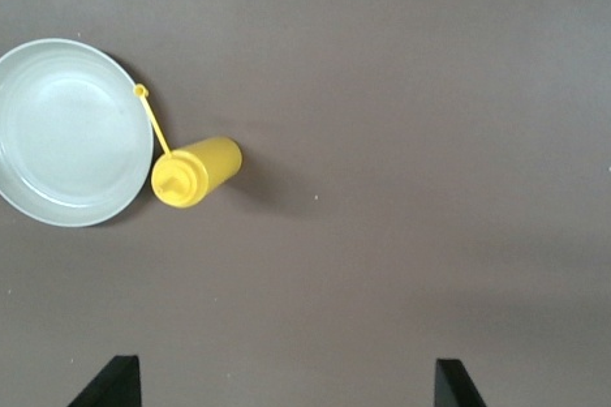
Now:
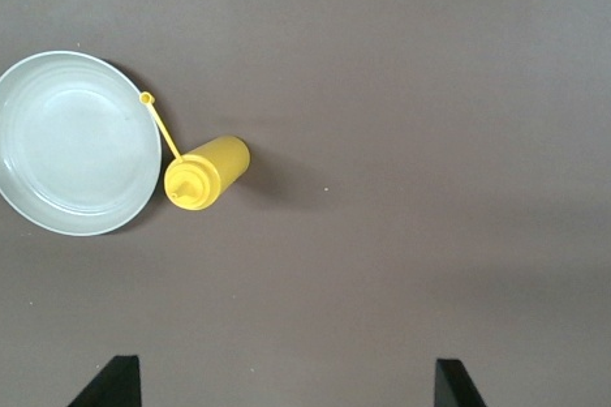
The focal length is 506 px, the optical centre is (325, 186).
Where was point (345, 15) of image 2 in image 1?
[347, 24]
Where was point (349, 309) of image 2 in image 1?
[331, 320]
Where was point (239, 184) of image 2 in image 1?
[228, 185]
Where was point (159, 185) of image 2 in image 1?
[148, 180]
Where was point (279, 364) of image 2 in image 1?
[256, 371]
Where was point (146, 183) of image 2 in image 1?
[135, 177]
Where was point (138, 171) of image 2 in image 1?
[129, 165]
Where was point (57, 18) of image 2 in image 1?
[60, 7]
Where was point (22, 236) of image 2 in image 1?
[6, 223]
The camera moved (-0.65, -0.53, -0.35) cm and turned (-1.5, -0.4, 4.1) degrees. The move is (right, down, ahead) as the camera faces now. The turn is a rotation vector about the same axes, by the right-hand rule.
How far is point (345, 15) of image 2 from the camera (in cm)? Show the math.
In image 1: (347, 24)
Lens distortion: small
With the camera's turn undone = (347, 24) rotated by (1.5, 0.4, -4.1) degrees = (339, 8)
Parallax in y = 8 - 15 = -7 px, too small to triangulate
Depth by eye ≈ 51.3 cm
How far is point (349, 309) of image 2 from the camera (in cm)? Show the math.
In image 1: (331, 320)
Lens distortion: small
With the camera's turn undone = (331, 320) rotated by (1.5, 0.4, -4.1) degrees = (344, 305)
Parallax in x = 344 - 349 = -5 px, too small to triangulate
Depth by eye ≈ 58.2 cm
